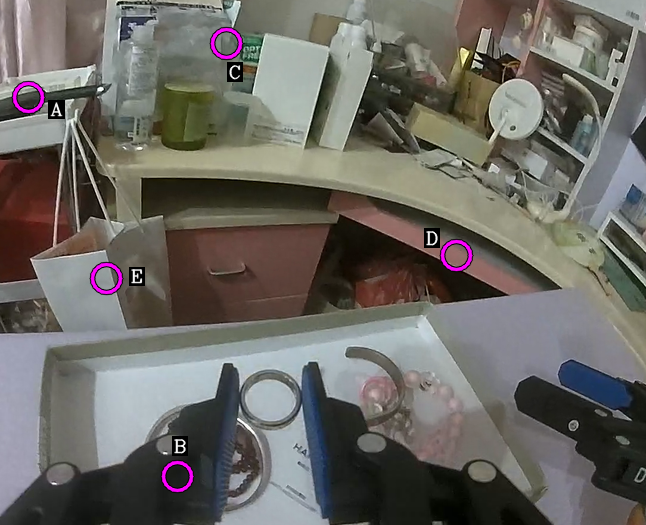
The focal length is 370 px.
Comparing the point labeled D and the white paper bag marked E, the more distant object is the point labeled D.
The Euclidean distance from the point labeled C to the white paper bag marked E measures 0.40 m.
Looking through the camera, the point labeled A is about 0.35 m away.
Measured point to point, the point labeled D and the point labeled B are 0.64 m apart.
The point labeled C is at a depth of 0.49 m.
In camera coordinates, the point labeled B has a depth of 0.06 m.
